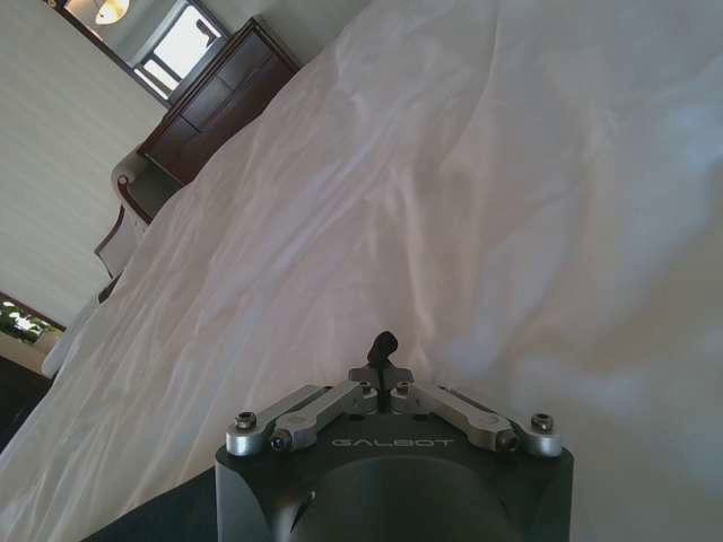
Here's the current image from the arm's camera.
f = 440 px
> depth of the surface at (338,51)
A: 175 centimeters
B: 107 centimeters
B
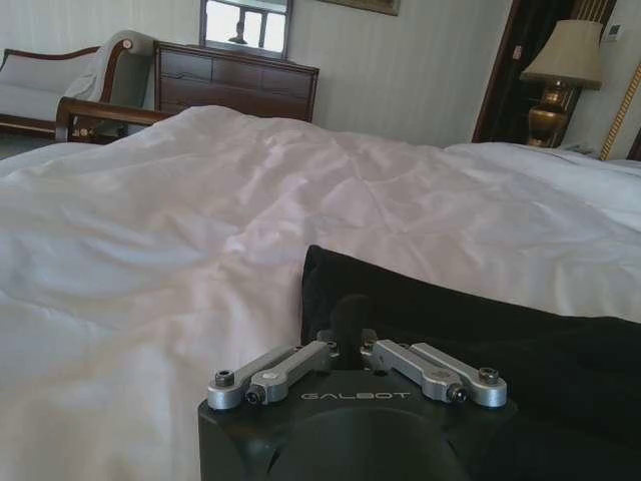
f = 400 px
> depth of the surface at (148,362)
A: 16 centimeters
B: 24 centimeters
B
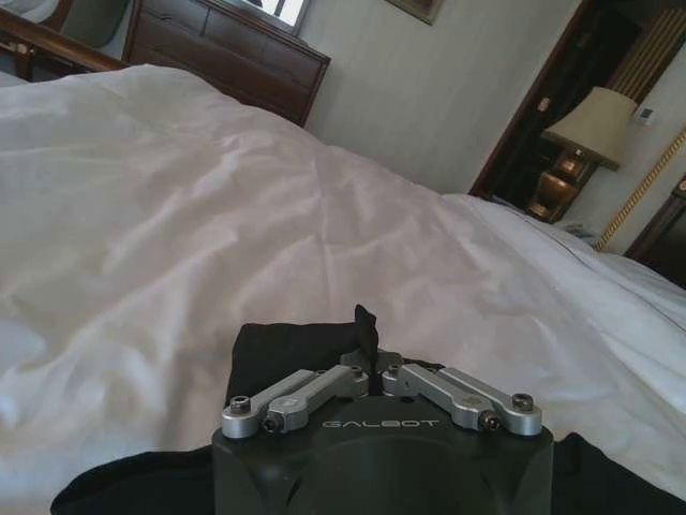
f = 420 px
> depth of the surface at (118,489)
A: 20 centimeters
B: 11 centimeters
A
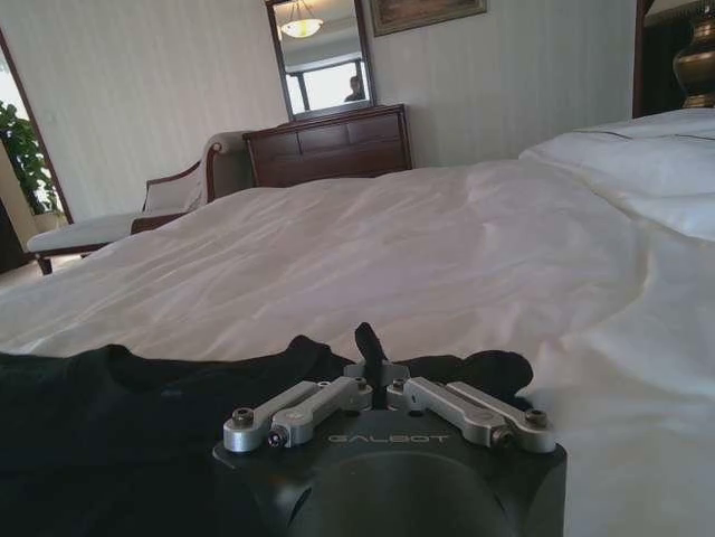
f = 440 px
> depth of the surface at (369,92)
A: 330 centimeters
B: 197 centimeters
A
